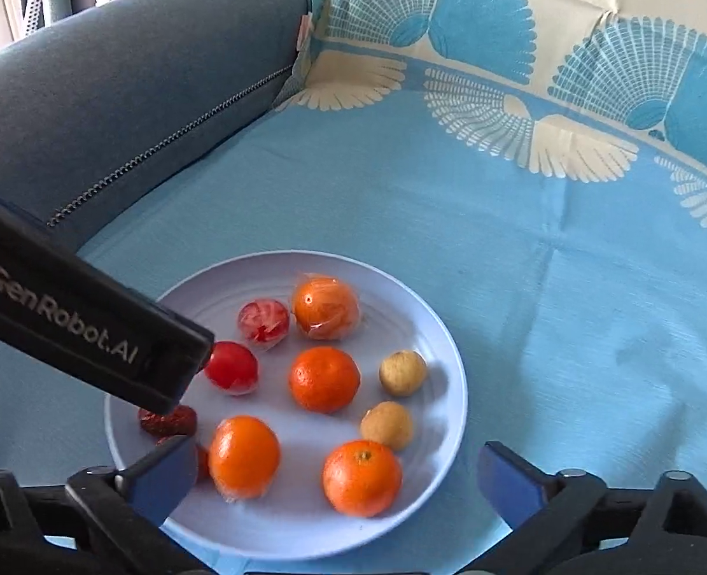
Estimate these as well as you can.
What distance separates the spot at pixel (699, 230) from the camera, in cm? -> around 40.4 centimeters
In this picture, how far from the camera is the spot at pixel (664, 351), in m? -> around 0.300 meters
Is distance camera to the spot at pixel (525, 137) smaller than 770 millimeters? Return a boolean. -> true
